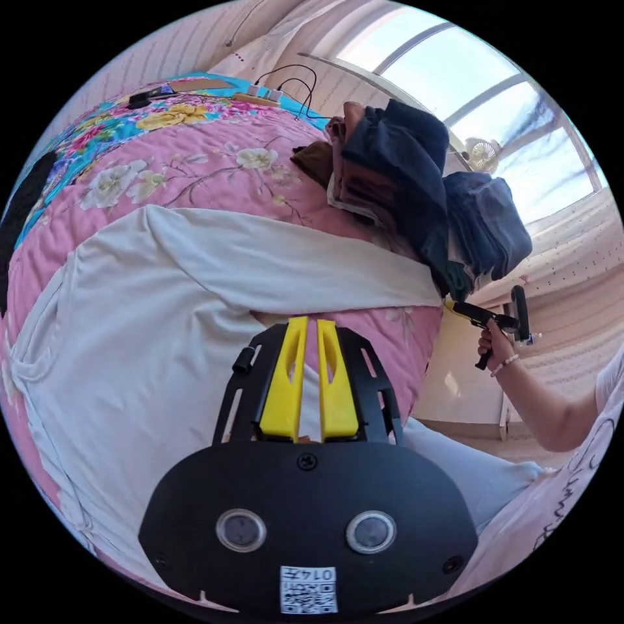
distance from camera to the spot at (305, 216) (centimeters): 34
estimated 3D distance, the spot at (244, 338) to the spot at (406, 355) (centimeters): 33
depth reading for the spot at (244, 338) (centimeters): 22
the spot at (323, 285) or the spot at (432, 235) nearer camera: spot at (323, 285)
spatial distance the spot at (382, 220) to the spot at (432, 235) (centimeters): 15
viewer distance to the spot at (398, 320) (centimeters): 38
distance camera to the spot at (382, 220) (centimeters): 43
the spot at (406, 355) depth estimate (centimeters): 37
